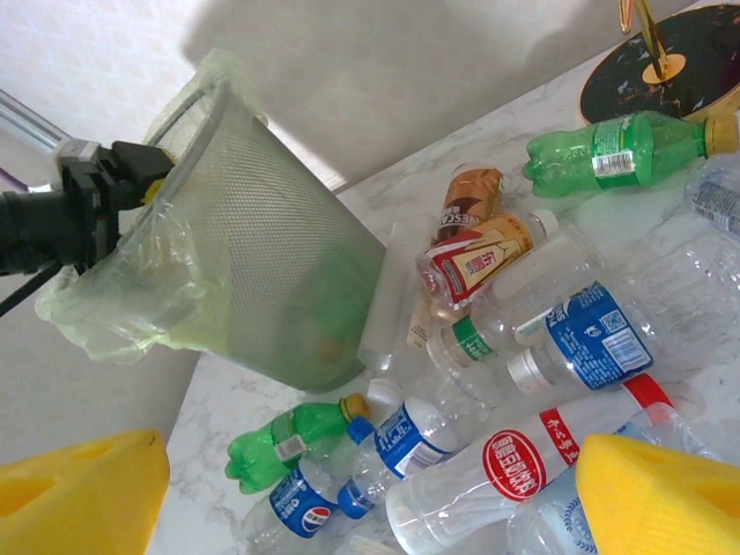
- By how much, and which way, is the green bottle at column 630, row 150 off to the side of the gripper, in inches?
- 8.1 in right.
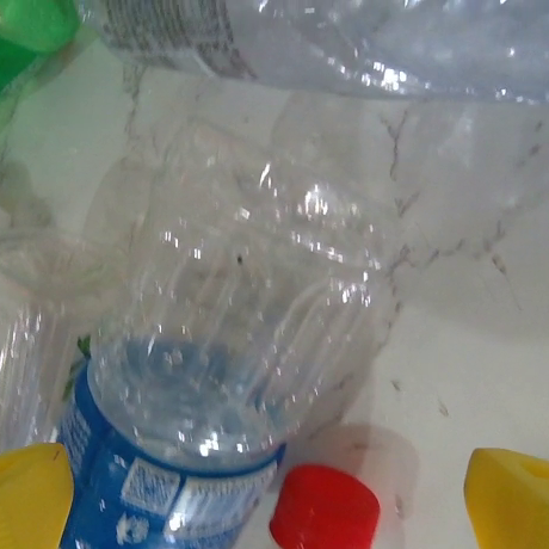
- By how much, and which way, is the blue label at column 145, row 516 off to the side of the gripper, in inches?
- 1.2 in left.
